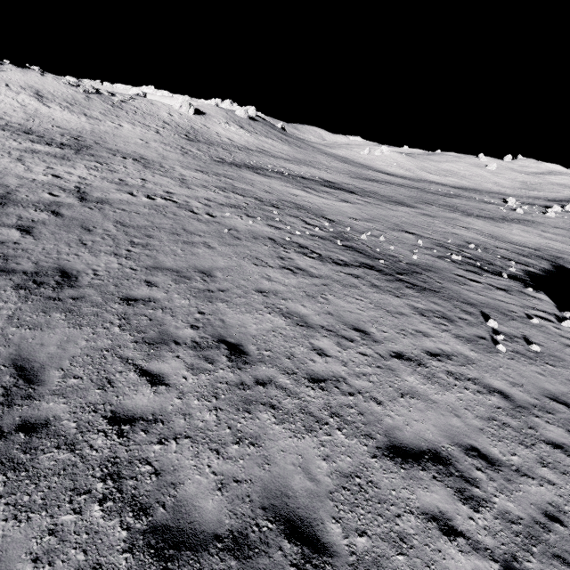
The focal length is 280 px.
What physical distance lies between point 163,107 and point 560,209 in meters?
79.2

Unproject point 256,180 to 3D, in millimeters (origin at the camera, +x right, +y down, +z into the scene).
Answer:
(-2810, -10482, 28547)

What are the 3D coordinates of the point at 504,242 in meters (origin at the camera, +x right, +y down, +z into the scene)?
(19.82, -3.82, 25.73)

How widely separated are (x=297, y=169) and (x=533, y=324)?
37.0 meters

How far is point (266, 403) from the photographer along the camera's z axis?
6.06 meters

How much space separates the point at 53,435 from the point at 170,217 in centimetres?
1204

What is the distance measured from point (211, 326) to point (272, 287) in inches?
127

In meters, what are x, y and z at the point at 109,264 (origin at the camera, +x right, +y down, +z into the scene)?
(-6.04, -0.69, 9.83)

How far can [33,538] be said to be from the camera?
3.57m

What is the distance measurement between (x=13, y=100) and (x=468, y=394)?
2087 inches

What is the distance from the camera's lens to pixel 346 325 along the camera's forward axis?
9203mm

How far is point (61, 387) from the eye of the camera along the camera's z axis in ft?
17.9

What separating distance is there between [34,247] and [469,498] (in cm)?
1395

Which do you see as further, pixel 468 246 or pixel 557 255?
pixel 557 255

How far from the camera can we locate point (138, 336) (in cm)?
707

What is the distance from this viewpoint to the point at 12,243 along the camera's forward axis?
9867mm

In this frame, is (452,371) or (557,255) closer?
(452,371)

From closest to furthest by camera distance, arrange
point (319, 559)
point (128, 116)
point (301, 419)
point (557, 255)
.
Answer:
1. point (319, 559)
2. point (301, 419)
3. point (557, 255)
4. point (128, 116)

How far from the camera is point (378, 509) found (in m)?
4.65

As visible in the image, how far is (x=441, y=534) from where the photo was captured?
4.51 meters

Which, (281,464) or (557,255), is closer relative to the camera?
(281,464)

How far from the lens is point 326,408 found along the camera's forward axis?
6238mm

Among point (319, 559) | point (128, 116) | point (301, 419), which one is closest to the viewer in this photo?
point (319, 559)
